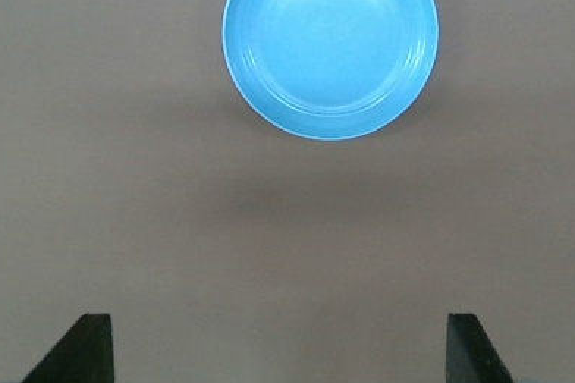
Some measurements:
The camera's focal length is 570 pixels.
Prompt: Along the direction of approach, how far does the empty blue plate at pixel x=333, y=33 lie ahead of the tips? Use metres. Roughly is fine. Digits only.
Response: 0.38

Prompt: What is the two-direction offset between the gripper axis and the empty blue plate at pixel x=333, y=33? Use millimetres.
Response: right by 25, then up by 102

